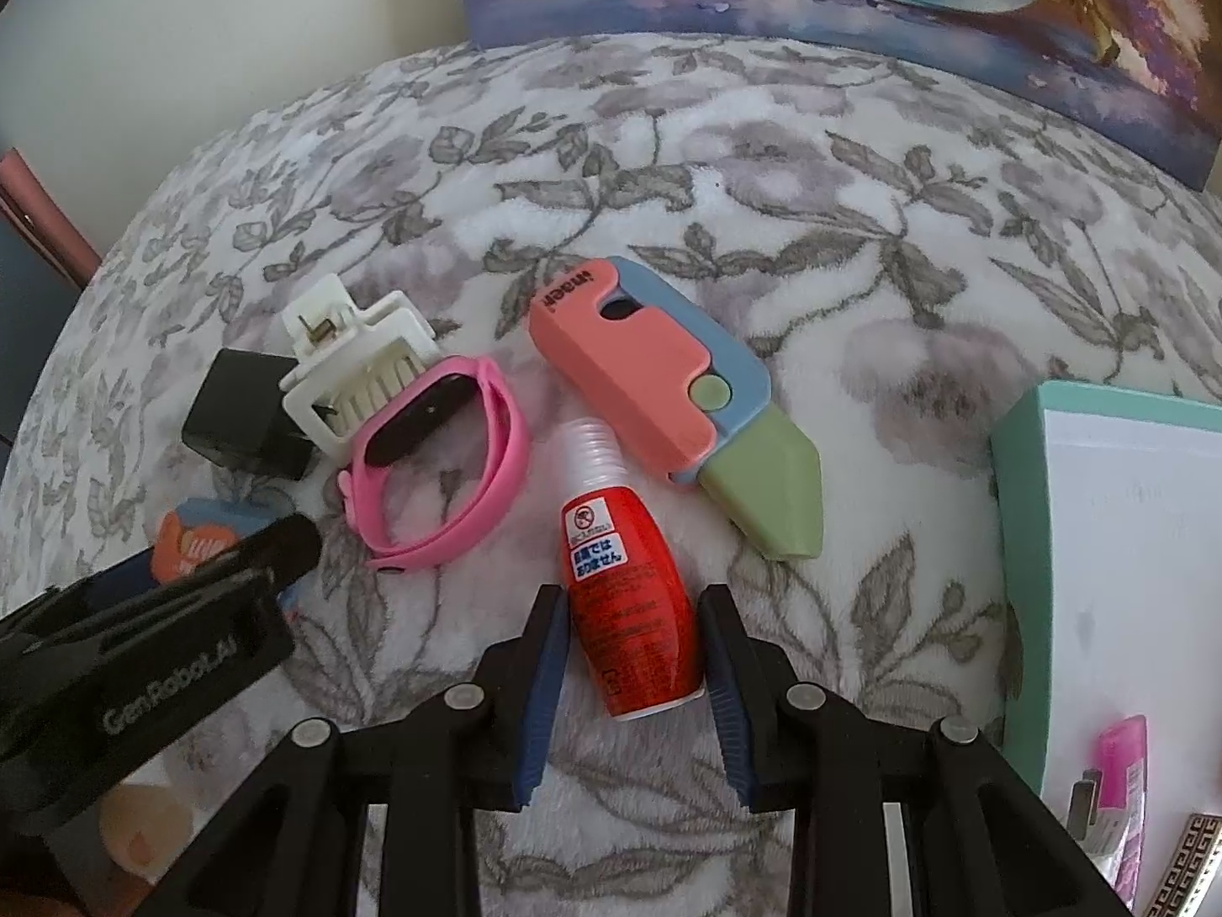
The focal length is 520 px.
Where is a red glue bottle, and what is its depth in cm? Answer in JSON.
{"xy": [630, 612], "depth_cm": 10.6}
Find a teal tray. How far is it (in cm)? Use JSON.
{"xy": [1040, 426], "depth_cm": 9.7}
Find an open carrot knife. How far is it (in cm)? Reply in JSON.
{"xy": [687, 410], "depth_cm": 12.6}
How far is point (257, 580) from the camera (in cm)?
8.6
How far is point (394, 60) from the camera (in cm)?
32.4
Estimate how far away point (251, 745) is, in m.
0.123
